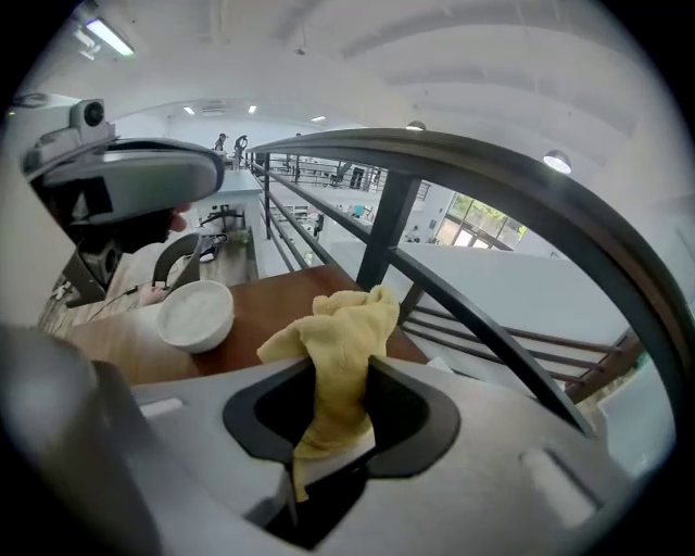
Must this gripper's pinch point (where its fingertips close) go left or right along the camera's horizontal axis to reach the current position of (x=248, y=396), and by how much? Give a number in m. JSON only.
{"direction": "left", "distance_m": 0.030}

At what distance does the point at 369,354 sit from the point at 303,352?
0.133 feet

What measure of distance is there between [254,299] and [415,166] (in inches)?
13.13

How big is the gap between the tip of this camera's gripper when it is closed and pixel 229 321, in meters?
0.14

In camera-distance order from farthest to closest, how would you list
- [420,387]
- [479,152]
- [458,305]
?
1. [458,305]
2. [479,152]
3. [420,387]

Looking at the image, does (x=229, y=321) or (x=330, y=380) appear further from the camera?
(x=229, y=321)

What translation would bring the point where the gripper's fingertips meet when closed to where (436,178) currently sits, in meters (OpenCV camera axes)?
(0.142, -0.199, 0.102)

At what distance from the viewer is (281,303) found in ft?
0.81

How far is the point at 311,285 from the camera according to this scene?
0.30 m

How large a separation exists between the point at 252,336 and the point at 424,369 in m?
0.20

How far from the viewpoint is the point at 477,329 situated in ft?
0.78

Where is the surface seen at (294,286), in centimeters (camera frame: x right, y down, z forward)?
(-9.1, 1.9, 28.7)

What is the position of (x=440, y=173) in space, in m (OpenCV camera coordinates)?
(0.138, -0.149, 0.198)

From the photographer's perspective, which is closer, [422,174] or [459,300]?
[422,174]

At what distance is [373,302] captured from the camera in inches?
4.31

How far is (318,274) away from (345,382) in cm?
26.1

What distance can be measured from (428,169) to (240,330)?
35.6cm

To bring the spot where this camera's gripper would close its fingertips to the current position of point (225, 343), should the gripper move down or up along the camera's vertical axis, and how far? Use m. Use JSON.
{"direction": "down", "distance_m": 0.034}

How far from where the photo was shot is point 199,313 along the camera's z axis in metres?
0.16

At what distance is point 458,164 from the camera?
17.1 centimetres

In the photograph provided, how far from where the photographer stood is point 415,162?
8.74 inches

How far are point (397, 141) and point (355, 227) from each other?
0.25 meters

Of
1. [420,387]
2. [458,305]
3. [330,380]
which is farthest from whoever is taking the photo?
[458,305]

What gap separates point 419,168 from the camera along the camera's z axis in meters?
0.22

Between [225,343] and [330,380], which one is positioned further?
[225,343]

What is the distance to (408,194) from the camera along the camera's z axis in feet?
0.92

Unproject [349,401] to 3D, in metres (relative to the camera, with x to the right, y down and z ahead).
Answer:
(0.002, 0.073, 0.082)
